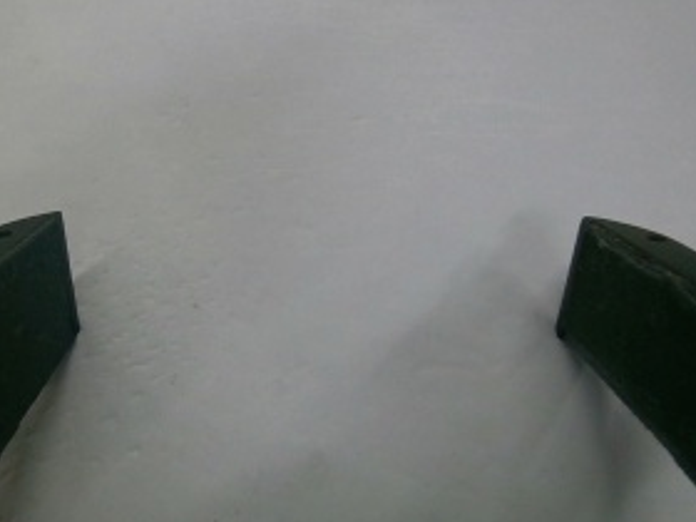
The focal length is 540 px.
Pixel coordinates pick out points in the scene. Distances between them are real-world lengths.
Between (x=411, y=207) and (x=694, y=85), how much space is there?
0.273 ft

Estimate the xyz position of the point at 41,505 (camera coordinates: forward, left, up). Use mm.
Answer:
(82, 50, -40)

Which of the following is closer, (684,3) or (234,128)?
(234,128)

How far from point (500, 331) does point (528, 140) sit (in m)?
0.05

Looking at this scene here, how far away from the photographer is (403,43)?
134 millimetres

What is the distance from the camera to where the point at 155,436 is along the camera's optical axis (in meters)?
0.09

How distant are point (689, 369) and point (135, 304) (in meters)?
0.09

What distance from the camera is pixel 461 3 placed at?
0.469 ft

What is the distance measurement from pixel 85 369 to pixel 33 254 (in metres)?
0.03

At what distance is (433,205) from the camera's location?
11.7 cm

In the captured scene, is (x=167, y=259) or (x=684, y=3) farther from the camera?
(x=684, y=3)

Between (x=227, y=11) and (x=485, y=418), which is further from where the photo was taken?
(x=227, y=11)

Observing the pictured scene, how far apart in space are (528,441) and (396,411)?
0.02 meters

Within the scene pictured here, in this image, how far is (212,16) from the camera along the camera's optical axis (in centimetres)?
12.9

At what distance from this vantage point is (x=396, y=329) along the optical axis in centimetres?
10.4

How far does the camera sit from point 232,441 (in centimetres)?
9.1

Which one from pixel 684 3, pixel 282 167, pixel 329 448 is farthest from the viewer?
pixel 684 3

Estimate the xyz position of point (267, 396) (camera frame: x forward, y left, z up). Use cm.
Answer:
(9.5, 1.5, -2.4)

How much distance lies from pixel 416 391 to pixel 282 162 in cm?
5.4

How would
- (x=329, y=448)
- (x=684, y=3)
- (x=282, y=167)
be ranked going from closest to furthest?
(x=329, y=448), (x=282, y=167), (x=684, y=3)

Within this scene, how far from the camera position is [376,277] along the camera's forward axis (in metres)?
0.11

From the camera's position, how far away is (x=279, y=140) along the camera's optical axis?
0.12 meters

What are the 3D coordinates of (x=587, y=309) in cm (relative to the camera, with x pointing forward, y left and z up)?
(9.1, -3.8, -0.8)
